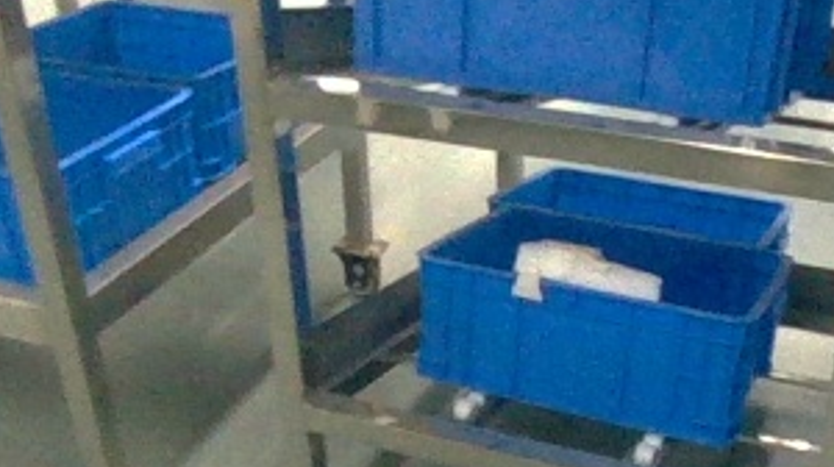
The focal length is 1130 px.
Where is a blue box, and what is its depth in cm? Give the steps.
Position in the image: (671, 362)
Endpoints: (423, 290), (767, 353)
Span in pixels = √((767 − 423)² + (353 − 290)²) = 350 px
True span ≈ 42.8 cm
Distance = focal length × true span ÷ span in pixels = 1130 × 42.8 ÷ 350 = 138.2 cm
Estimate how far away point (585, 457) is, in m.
1.315
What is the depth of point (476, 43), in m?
1.145
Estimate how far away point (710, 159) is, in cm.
104.1
